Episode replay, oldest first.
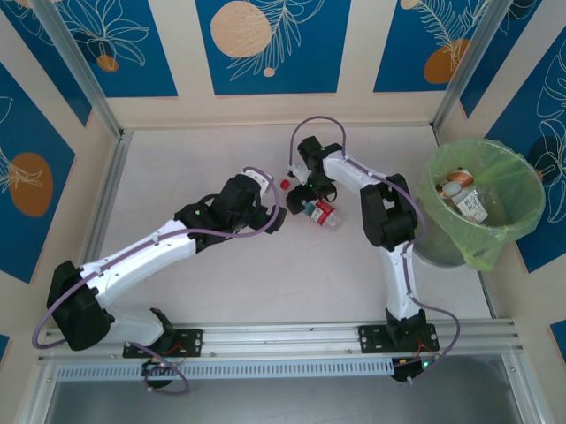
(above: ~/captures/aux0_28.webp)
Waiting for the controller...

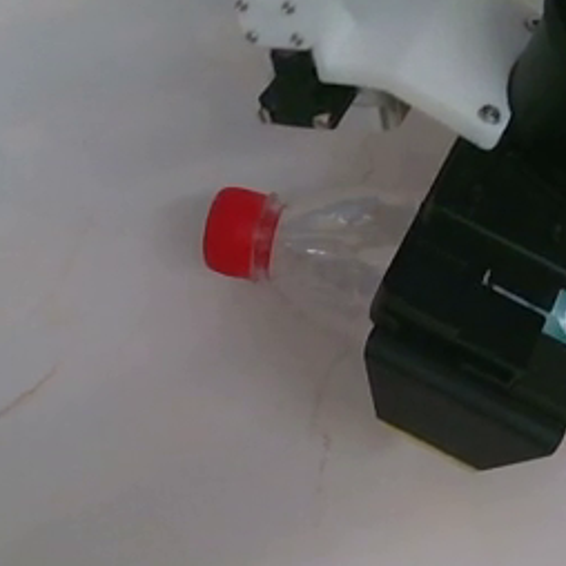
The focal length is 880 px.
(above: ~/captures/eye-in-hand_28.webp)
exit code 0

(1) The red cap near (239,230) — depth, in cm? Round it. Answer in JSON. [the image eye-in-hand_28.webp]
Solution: {"estimate_cm": 31}
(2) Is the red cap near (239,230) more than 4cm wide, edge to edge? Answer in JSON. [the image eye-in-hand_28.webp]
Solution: {"estimate": false}
